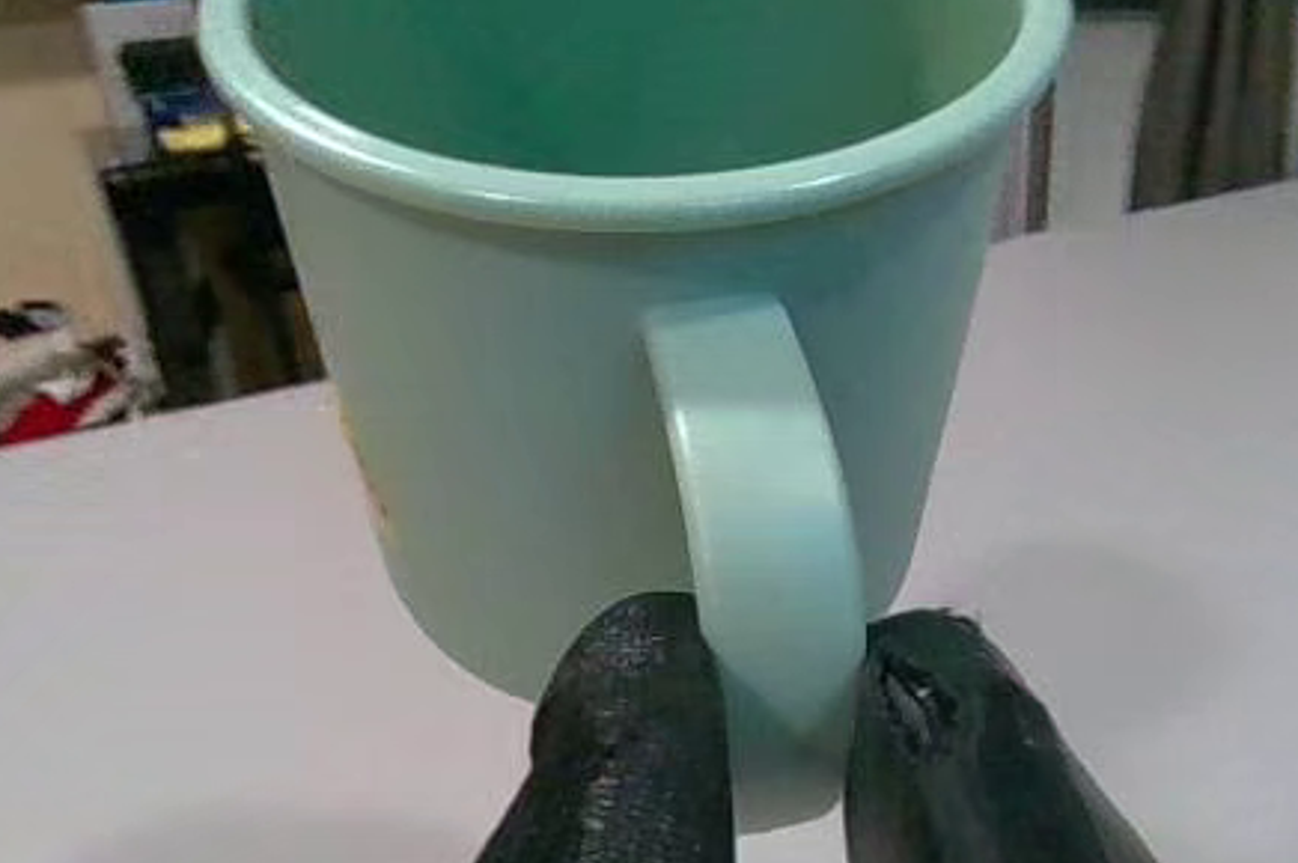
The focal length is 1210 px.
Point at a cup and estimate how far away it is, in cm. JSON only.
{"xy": [632, 123], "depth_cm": 15.8}
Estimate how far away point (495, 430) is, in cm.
10.8
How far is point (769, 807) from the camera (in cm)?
9.4
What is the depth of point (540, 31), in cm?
14.7
